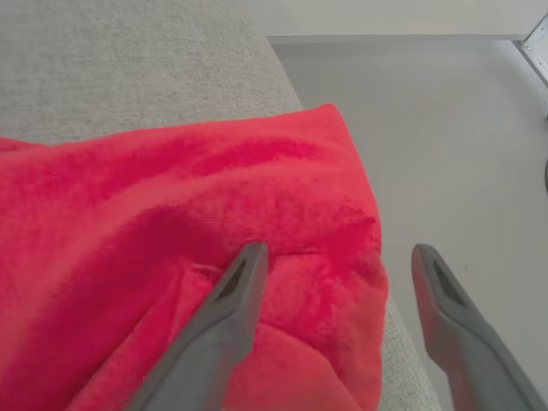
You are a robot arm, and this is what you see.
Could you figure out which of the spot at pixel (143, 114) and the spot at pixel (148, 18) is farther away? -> the spot at pixel (148, 18)
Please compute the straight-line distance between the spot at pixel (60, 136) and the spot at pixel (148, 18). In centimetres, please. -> approximately 10.7 cm
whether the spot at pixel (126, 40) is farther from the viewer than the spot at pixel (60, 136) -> yes
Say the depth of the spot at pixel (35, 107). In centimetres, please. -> approximately 19.4 cm
